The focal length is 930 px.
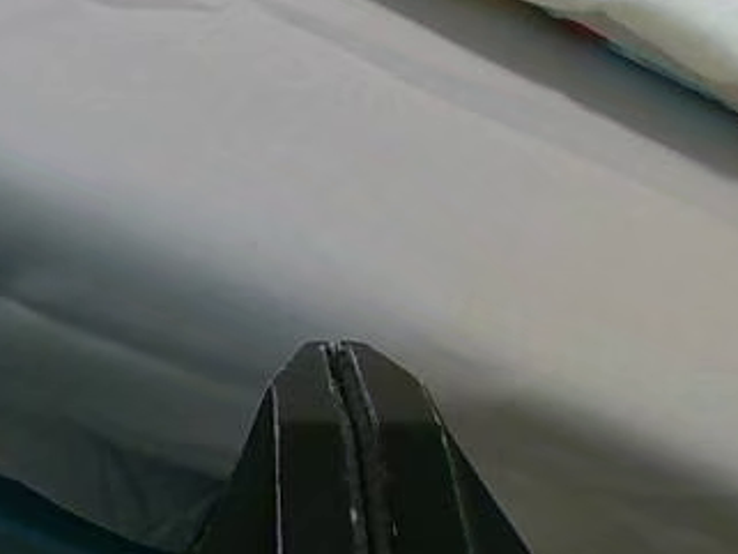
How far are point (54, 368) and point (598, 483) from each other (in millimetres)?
120

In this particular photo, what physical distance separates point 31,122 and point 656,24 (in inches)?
5.11

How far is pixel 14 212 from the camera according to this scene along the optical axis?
188 mm

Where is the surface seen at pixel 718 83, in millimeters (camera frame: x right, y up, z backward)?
(71, 40, -199)

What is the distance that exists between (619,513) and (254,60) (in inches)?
4.85

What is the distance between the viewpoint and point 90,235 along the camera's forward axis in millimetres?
188

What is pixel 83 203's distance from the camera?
0.617 feet

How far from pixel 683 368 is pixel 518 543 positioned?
0.127 m

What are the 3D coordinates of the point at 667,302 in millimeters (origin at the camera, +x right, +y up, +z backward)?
(61, -5, -198)

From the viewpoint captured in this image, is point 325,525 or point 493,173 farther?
point 493,173

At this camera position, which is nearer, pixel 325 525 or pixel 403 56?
pixel 325 525

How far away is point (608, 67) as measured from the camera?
209 mm

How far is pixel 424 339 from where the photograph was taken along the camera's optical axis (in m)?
0.185

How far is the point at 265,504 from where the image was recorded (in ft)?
0.254

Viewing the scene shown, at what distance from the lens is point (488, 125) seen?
7.91 inches

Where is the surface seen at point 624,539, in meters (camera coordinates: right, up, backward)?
(0.054, -0.056, -0.207)

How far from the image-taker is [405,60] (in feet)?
0.666

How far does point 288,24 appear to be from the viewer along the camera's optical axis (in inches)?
7.99
